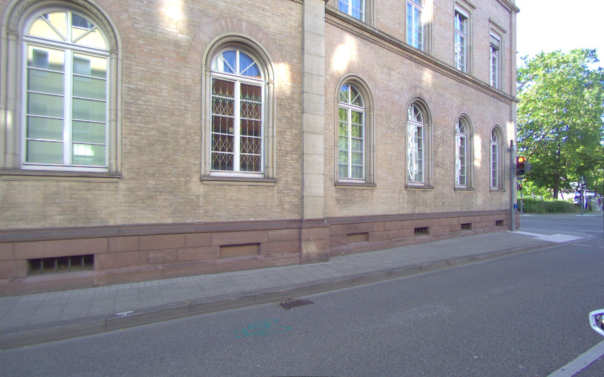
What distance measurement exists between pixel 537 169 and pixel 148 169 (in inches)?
1811

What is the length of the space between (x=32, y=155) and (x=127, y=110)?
1.75 metres

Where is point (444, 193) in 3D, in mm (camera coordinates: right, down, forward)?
(5053, 78, 11164)

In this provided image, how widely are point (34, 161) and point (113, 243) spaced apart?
5.67 feet

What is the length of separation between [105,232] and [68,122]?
1904 millimetres

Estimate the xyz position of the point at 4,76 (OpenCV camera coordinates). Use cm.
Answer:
(-446, -164, 461)

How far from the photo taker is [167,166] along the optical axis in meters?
5.67

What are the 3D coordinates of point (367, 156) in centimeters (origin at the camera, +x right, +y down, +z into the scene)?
(181, -94, 880)

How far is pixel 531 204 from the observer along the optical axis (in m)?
31.0

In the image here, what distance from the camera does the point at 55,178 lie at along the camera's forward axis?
16.1ft

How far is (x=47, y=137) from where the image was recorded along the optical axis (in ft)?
17.3

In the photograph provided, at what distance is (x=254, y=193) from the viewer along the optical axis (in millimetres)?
6447

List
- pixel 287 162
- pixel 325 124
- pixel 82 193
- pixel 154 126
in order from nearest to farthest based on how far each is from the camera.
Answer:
1. pixel 82 193
2. pixel 154 126
3. pixel 287 162
4. pixel 325 124

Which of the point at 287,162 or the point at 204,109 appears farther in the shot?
the point at 287,162

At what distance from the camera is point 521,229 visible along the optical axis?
1367 cm

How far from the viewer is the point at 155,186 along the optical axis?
219 inches

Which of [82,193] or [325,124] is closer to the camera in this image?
[82,193]

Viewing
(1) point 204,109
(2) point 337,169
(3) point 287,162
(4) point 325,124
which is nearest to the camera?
(1) point 204,109

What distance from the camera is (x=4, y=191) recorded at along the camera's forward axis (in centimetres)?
462

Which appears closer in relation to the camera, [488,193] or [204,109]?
[204,109]

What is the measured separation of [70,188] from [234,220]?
107 inches

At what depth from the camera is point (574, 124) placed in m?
27.5

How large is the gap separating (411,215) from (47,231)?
8856 mm
